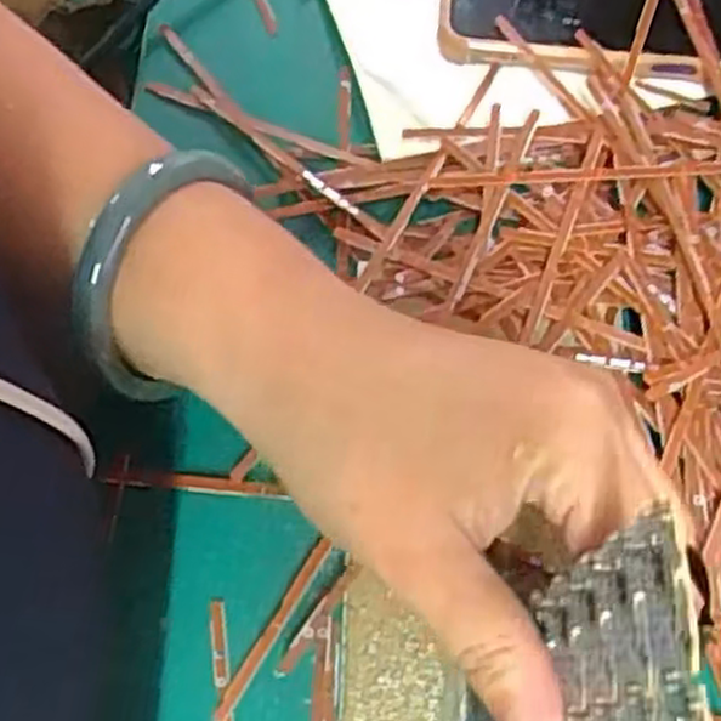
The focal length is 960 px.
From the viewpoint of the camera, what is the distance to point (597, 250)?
1.054 feet

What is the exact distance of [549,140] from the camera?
13.61 inches

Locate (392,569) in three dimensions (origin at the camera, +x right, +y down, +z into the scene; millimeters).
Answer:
(7, 47, 219)

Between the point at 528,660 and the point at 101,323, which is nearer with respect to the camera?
the point at 528,660

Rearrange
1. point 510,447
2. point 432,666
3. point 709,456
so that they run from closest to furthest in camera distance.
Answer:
1. point 510,447
2. point 432,666
3. point 709,456

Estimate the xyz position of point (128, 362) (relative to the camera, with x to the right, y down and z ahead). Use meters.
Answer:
(-0.064, 0.000, 0.268)

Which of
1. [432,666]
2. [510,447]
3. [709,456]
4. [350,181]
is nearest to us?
[510,447]

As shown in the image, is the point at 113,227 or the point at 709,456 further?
the point at 709,456

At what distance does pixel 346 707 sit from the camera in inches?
10.61

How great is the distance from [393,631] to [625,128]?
0.629 ft

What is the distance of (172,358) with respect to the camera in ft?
0.82

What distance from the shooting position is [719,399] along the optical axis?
30.5cm

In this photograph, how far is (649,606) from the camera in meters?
0.17

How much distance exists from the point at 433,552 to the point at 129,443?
0.350ft

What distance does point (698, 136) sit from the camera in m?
0.34

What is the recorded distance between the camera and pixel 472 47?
364 mm

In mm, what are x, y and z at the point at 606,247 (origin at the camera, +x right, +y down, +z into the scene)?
(83, -39, 321)

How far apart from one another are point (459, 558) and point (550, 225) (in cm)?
14.6

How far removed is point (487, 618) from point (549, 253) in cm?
14.5

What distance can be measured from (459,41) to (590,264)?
107 millimetres

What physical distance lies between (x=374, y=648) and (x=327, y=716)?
0.078 feet

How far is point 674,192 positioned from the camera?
32.6cm

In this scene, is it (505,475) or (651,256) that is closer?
(505,475)
